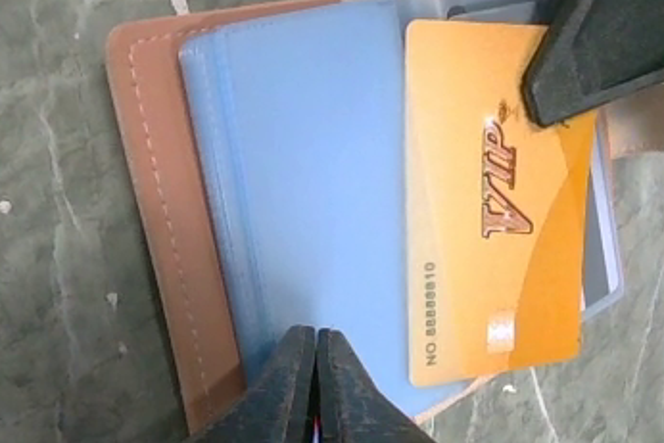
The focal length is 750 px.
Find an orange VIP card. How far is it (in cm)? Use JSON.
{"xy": [498, 185], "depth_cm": 18.2}
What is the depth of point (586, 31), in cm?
17.4
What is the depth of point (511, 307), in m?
0.190
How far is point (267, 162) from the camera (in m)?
0.142
